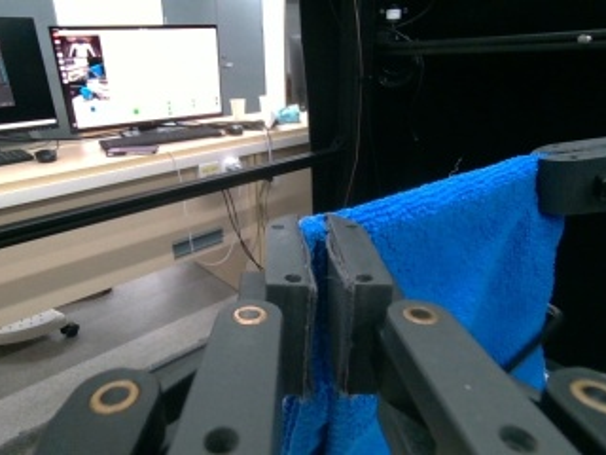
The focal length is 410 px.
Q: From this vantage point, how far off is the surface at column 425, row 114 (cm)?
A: 139.2
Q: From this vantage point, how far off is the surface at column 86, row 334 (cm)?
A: 158.2
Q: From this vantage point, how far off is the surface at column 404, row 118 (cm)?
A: 142.4
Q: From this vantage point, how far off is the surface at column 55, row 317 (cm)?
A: 151.8
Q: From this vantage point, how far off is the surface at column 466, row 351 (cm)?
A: 6.5
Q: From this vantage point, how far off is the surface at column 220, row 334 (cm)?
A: 6.6
